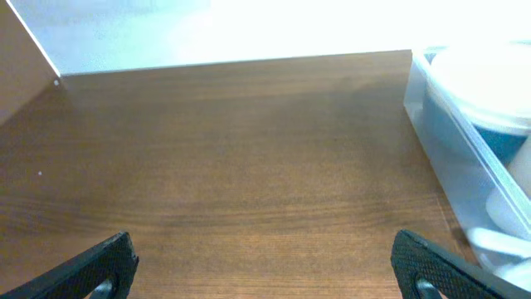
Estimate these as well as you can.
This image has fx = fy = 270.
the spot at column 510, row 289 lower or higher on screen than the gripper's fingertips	lower
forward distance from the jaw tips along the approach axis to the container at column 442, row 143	21 cm
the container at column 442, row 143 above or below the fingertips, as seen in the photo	above
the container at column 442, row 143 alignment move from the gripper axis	right 20 cm; down 6 cm
